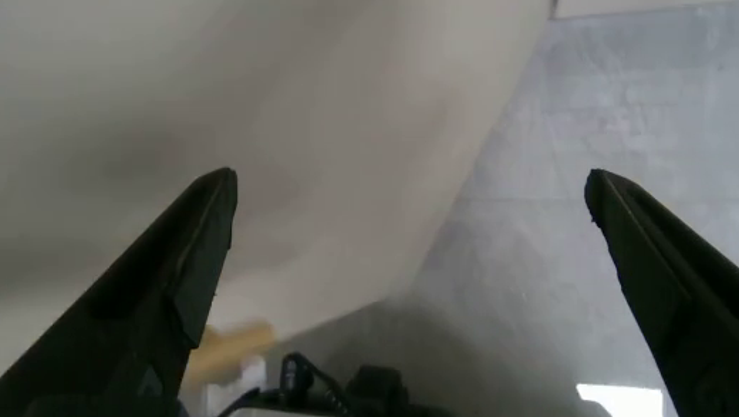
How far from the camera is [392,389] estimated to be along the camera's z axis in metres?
0.609

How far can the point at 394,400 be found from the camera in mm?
598

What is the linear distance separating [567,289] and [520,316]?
77 mm

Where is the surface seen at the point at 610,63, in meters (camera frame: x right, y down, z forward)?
(0.357, -0.216, 0.671)

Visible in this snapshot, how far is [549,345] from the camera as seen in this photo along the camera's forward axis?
2.161ft

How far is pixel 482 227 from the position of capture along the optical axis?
28.03 inches

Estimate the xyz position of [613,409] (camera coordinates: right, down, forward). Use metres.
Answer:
(0.333, 0.274, 0.633)

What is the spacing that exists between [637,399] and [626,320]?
105mm

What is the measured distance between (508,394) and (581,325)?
0.146 meters

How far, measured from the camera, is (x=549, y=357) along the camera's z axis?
2.156ft

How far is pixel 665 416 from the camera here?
620 millimetres

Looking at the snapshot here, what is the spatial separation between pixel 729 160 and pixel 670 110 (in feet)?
0.332

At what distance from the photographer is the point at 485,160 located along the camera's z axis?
0.722 meters

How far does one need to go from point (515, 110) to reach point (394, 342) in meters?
0.411

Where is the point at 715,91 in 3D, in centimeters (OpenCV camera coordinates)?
(48.3, -16.3, 62.7)

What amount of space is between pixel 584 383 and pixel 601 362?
0.128ft

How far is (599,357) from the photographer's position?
2.084 ft

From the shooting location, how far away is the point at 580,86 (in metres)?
0.684
